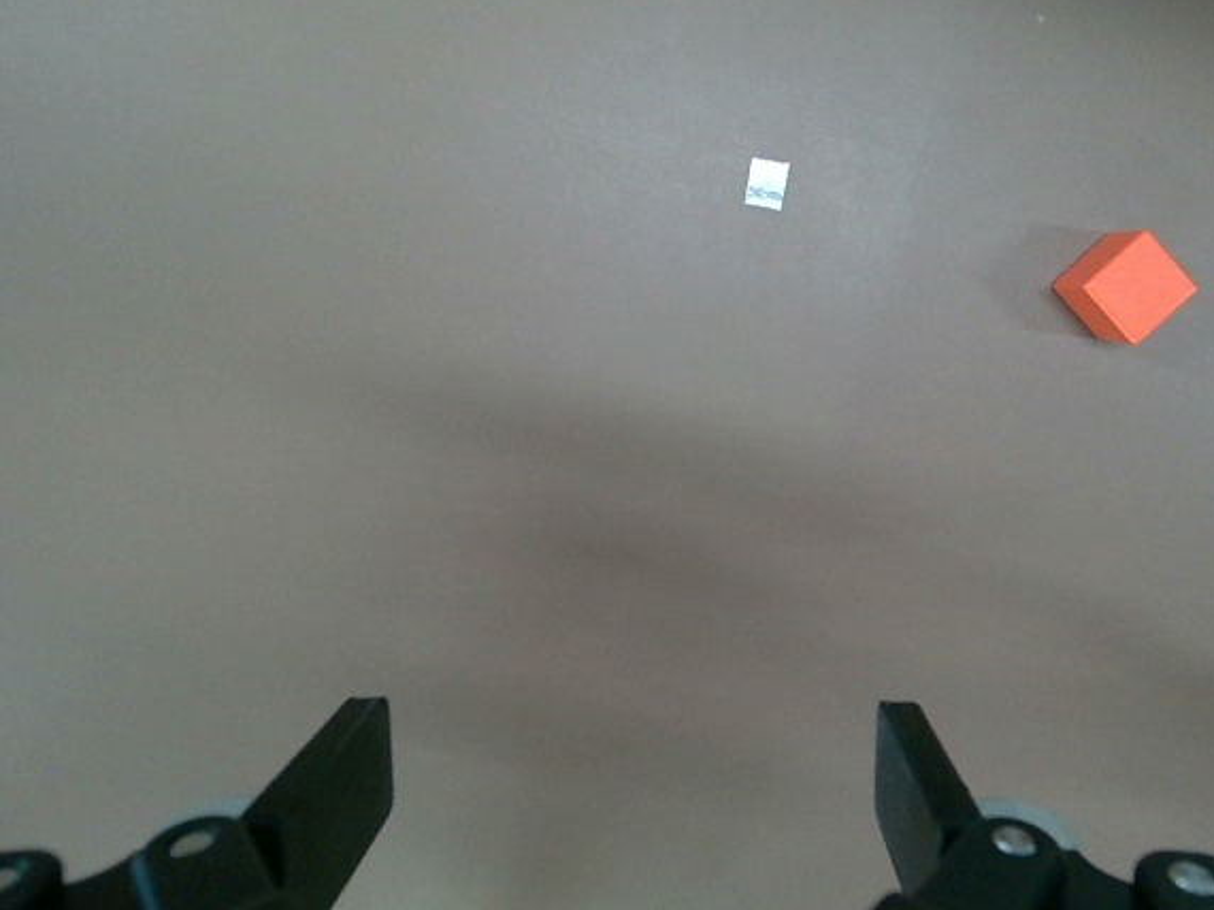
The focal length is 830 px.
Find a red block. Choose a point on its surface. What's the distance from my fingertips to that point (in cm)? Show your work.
Where the fingertips would meet: at (636, 720), depth ≈ 16.4 cm
Red block: at (1123, 286), depth ≈ 48.4 cm
Forward = object depth − fingertip depth = 48.4 − 16.4 = 32.0 cm
Right of the fingertips ≈ 26.7 cm
Down from the fingertips ≈ -13.4 cm
Total distance = √(forward² + right² + down²) = √(32.0² + 26.7² + (-13.4)²) = 43.8 cm
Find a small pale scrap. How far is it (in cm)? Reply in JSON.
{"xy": [763, 173], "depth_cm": 52.5}
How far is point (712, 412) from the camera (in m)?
0.552
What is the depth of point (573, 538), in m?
0.570
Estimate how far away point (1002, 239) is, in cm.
52.7
